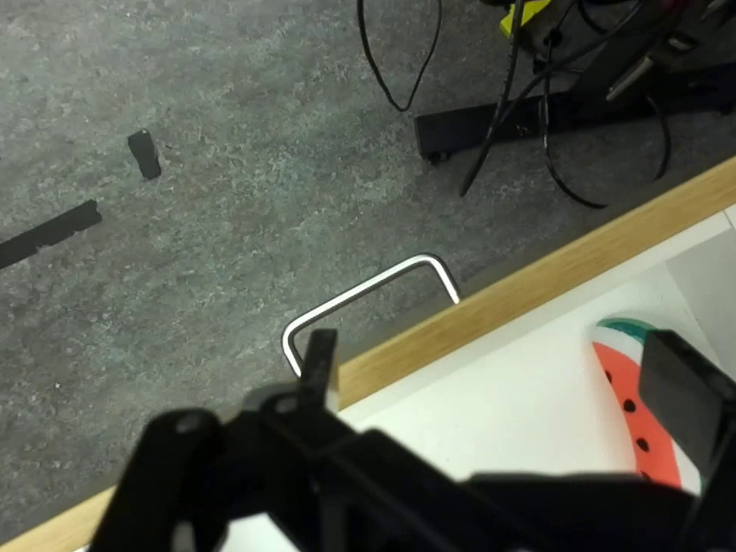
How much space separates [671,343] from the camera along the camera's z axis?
142 mm

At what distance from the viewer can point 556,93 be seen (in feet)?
3.314

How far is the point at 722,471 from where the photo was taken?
87 millimetres

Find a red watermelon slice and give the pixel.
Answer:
[639, 422]

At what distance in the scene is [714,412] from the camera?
0.405ft

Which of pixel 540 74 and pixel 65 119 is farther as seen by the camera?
pixel 65 119

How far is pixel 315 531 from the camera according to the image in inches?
4.08

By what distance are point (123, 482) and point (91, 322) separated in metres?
1.151

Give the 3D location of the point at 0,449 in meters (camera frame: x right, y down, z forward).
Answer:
(-0.737, 0.349, 1.141)

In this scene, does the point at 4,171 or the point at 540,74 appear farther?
the point at 4,171

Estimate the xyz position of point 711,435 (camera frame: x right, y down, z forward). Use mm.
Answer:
(76, 35, 123)

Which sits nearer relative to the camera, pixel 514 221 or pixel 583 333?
pixel 583 333

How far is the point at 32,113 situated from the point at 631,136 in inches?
45.90

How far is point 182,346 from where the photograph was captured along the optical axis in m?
1.111

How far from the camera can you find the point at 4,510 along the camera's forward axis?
1141 millimetres

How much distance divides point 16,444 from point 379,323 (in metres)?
0.769

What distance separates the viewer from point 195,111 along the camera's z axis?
1116 mm

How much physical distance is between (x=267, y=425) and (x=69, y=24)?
129.7cm
